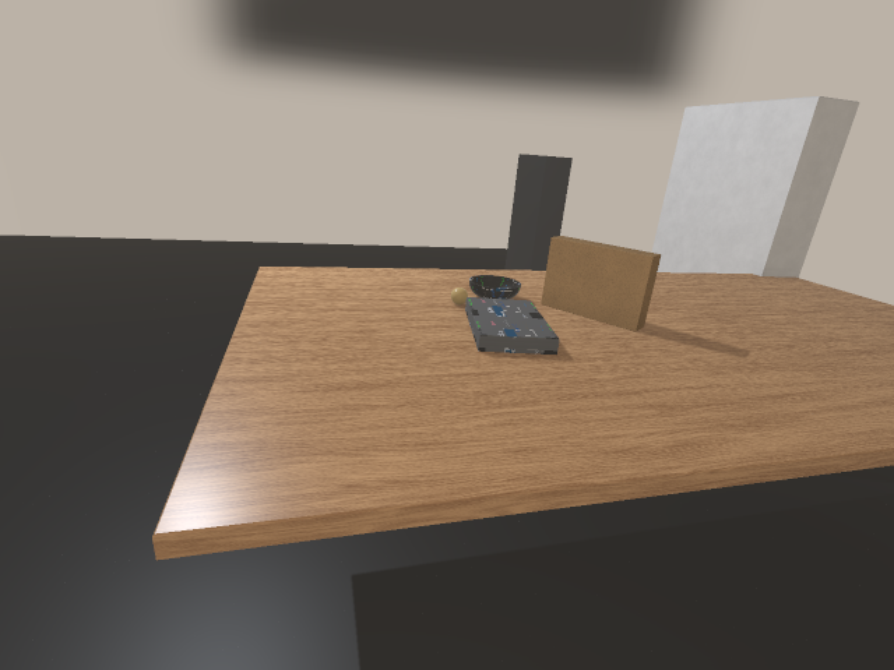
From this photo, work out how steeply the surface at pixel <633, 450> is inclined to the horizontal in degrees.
approx. 0 deg
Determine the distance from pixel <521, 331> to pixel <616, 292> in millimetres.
approx. 287 mm
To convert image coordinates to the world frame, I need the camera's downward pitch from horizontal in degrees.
approx. 21 deg
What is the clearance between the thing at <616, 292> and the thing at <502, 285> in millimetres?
approx. 53 mm
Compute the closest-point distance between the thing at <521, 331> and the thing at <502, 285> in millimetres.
approx. 47 mm
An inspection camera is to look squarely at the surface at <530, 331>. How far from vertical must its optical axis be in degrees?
approx. 1 deg
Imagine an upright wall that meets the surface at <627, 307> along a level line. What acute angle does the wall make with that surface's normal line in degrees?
approx. 90 deg
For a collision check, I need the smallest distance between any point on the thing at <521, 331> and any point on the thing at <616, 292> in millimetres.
approx. 91 mm
